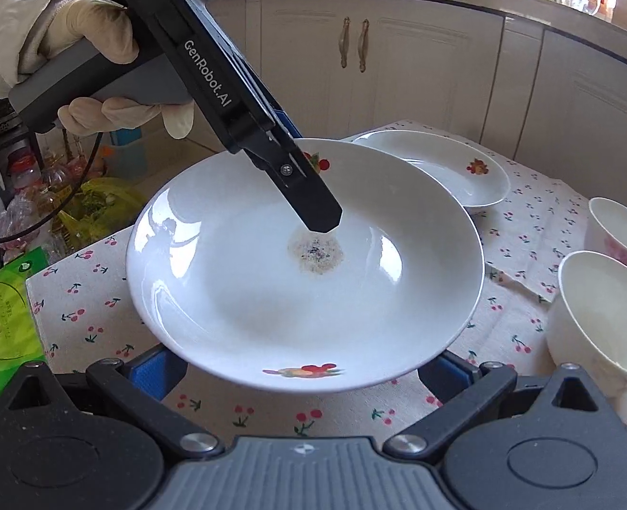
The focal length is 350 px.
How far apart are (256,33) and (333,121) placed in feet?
1.368

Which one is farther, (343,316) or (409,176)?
(409,176)

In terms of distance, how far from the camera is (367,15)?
28.67 inches

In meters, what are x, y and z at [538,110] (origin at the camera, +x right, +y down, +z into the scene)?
(0.462, -0.296, 0.579)

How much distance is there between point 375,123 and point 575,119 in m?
0.511

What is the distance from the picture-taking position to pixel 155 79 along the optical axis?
164 millimetres

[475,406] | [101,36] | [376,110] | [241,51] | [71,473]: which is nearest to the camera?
[71,473]

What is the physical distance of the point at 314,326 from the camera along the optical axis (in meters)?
0.155

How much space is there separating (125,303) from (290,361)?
0.160 meters

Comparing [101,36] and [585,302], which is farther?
[585,302]

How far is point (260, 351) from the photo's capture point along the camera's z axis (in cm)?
13.4

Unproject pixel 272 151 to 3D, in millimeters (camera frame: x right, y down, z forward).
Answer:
(-17, -42, 141)

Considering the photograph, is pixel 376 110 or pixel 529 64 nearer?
pixel 529 64

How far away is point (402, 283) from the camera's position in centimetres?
16.9

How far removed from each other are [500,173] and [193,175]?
1.083 feet

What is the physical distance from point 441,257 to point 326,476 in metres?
0.132

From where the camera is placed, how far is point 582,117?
0.514 m

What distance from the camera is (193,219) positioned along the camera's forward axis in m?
0.174

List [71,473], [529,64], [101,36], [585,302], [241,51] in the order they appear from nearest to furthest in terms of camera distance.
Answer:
1. [71,473]
2. [101,36]
3. [585,302]
4. [529,64]
5. [241,51]

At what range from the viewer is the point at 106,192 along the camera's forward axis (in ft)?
3.428

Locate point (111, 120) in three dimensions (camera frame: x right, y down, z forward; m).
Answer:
(-0.116, -0.079, 0.172)

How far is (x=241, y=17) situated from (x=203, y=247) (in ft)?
3.816

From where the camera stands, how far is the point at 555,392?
67 mm
